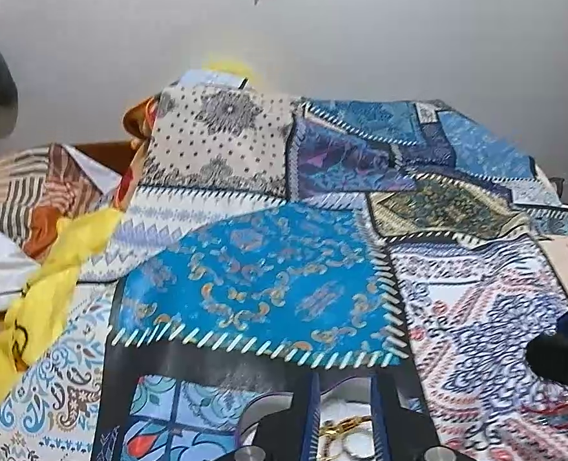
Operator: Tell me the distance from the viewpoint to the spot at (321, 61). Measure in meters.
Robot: 1.386 meters.
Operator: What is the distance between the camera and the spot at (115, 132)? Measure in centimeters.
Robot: 144.9 centimeters.
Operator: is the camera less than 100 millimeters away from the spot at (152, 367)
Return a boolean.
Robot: False
